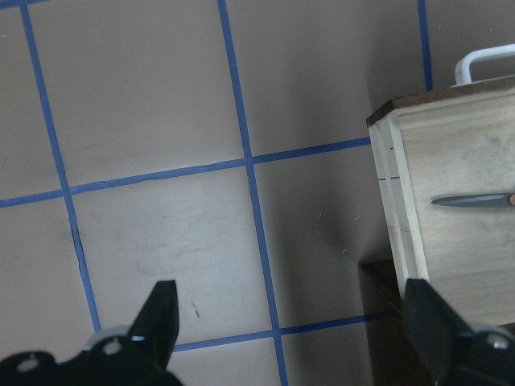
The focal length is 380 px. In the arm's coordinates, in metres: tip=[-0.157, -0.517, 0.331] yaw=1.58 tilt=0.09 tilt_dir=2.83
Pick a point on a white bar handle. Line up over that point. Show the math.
White bar handle: at (503, 51)
Going straight down, the gripper lands at: (272, 191)
Error right in the image ≈ 0.206 m
Error up in the image ≈ 0.138 m
Image right, in the arm's axes = (cos(yaw), sin(yaw)) = (cos(1.58), sin(1.58)) = (-0.009, 1.000)
Image up, in the arm's axes = (-sin(yaw), cos(yaw)) = (-1.000, -0.009)
Move = error right × image right + error up × image up = 0.206 × (-0.009, 1.000) + 0.138 × (-1.000, -0.009) = (-0.140, 0.205) m
Target = tip + move = (-0.157, -0.517) + (-0.140, 0.205) = (-0.297, -0.312) m
Length of the move = √((-0.140)² + 0.205²) = 0.248 m
Lined up before moving (within 0.02 m)? 0.248 ≥ 0.02, so no
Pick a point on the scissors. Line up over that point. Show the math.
Scissors: at (494, 200)
Going straight down, the gripper lands at: (272, 191)
Error right in the image ≈ 0.214 m
Error up in the image ≈ 0.001 m
Image right, in the arm's axes = (cos(yaw), sin(yaw)) = (cos(1.58), sin(1.58)) = (-0.009, 1.000)
Image up, in the arm's axes = (-sin(yaw), cos(yaw)) = (-1.000, -0.009)
Move = error right × image right + error up × image up = 0.214 × (-0.009, 1.000) + 0.001 × (-1.000, -0.009) = (-0.003, 0.214) m
Target = tip + move = (-0.157, -0.517) + (-0.003, 0.214) = (-0.160, -0.303) m
Length of the move = √((-0.003)² + 0.214²) = 0.214 m
Lined up before moving (within 0.02 m)? 0.214 ≥ 0.02, so no
